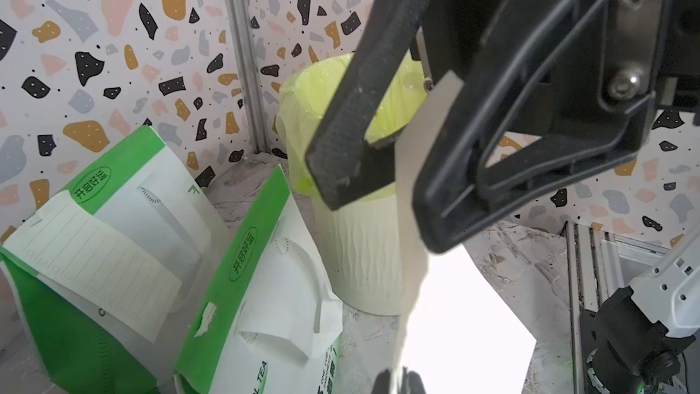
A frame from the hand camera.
Input: What forward distance along the gripper's pointing direction separates the fingertips from the green-and-white bag at (x=255, y=376)?
A: 21.4 centimeters
B: 11.7 centimeters
C: 6.4 centimeters
D: 39.2 centimeters
Output: B
Input: sideways move needed to align with the green-and-white bag at (x=255, y=376)?
A: 10.8 centimeters right
B: 10.8 centimeters left
Output: B
